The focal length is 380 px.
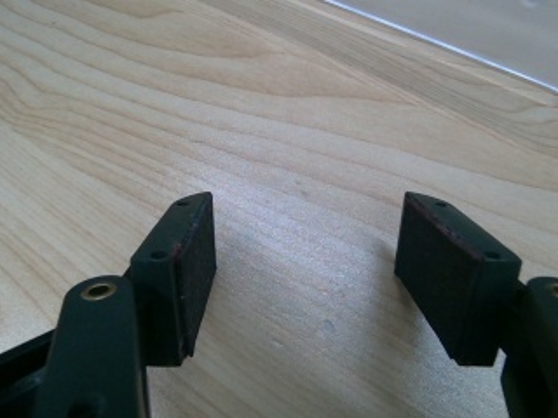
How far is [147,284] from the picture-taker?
0.07m

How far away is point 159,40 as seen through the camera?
0.529 ft

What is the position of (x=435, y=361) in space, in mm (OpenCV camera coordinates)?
(41, 41, 101)

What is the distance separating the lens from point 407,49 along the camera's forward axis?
0.16 m

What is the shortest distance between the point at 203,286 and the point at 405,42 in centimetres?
13.6

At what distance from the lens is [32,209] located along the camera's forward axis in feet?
0.40

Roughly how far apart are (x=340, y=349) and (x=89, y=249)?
0.08 metres

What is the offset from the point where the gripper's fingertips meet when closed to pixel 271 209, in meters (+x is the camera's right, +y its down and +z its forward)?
(-0.011, -0.006, 0.010)

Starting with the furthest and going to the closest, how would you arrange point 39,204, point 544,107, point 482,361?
point 544,107
point 39,204
point 482,361

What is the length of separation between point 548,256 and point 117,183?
0.455ft

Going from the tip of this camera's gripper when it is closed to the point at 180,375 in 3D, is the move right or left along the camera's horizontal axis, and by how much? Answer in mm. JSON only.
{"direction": "left", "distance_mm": 34}

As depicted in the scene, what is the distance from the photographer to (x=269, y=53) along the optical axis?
15.7 cm

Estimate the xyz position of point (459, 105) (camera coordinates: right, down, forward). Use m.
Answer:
(0.069, -0.039, 0.144)

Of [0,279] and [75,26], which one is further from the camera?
[75,26]

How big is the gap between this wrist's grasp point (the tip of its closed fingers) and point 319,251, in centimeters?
0.8

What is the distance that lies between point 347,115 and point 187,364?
10.0 cm

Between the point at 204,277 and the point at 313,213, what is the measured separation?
0.05 metres

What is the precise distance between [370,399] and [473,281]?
4.6cm

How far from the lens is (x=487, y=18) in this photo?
15.3 cm

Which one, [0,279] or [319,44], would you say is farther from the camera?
[319,44]

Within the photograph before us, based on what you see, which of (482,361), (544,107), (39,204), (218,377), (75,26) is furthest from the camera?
(75,26)

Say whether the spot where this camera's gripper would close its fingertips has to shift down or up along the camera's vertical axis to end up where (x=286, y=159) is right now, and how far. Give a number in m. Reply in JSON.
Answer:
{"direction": "up", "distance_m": 0.024}

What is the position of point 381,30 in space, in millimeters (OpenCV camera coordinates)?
(44, -78, 164)

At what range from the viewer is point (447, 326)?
0.08m

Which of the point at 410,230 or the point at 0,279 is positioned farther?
the point at 0,279

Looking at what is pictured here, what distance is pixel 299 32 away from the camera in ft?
0.54

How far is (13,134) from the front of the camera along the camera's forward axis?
137 mm
